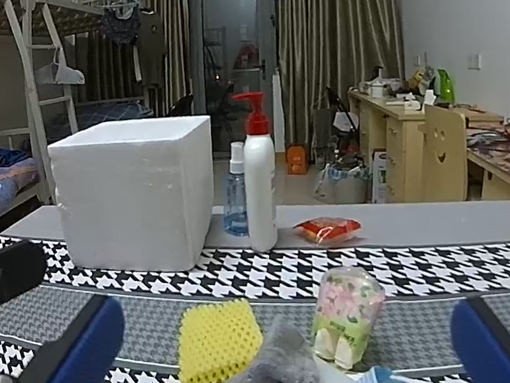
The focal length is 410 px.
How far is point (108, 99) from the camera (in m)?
3.854
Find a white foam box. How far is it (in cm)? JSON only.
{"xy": [135, 193], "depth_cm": 43.0}
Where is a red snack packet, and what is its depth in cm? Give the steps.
Location: (327, 229)
Opposite edges: (298, 234), (360, 224)
Span in the image = sqrt((360 - 298)^2 + (234 - 224)^2) = 63 px
Actual span ≈ 8.4 cm
Depth = focal length * actual span / span in the image = 410 * 8.4 / 63 = 54.7 cm
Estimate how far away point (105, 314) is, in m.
0.097
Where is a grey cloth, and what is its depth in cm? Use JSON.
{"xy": [273, 378], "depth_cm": 24.3}
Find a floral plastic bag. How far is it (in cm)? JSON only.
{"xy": [347, 313], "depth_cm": 29.6}
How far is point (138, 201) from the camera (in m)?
0.433
